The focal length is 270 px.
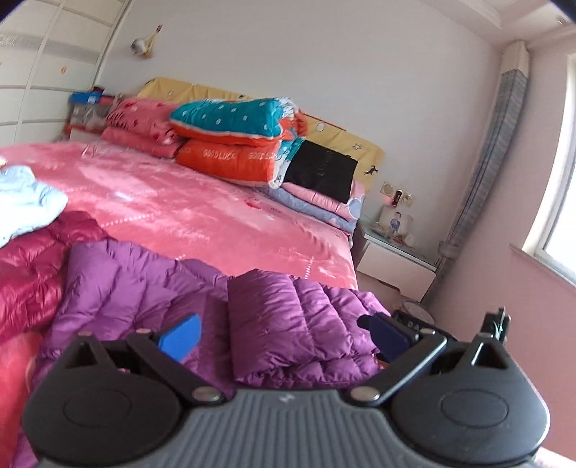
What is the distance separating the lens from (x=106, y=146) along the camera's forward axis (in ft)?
3.916

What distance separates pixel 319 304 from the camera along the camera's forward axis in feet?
1.084

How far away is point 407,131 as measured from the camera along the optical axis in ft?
5.080

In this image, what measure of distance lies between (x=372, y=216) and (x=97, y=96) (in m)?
2.386

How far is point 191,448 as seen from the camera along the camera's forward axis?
0.142 ft

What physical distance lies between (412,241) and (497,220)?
0.635 meters

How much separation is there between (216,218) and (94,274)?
580 millimetres

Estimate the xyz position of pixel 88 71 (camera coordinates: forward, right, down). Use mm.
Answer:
(1478, -1749, -1619)

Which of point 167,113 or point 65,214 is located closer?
point 65,214

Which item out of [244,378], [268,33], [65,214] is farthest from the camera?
[268,33]

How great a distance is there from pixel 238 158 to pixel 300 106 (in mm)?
735

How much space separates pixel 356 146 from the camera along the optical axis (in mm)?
1572

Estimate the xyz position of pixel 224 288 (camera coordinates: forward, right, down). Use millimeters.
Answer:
(417, -95, 55)

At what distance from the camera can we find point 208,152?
1.227m

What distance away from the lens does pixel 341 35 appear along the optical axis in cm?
136.7

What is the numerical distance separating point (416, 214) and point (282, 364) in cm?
178.0

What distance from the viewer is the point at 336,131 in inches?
61.94

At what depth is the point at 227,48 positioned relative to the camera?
58.54 inches

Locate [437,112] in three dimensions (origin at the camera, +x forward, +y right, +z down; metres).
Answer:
(1.457, 1.058, -0.980)

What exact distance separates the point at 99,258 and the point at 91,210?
0.352 metres

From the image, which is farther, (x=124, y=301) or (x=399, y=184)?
(x=399, y=184)

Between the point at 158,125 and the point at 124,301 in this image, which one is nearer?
the point at 124,301

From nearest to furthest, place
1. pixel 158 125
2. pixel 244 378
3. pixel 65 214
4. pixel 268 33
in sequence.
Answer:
pixel 244 378 < pixel 65 214 < pixel 158 125 < pixel 268 33
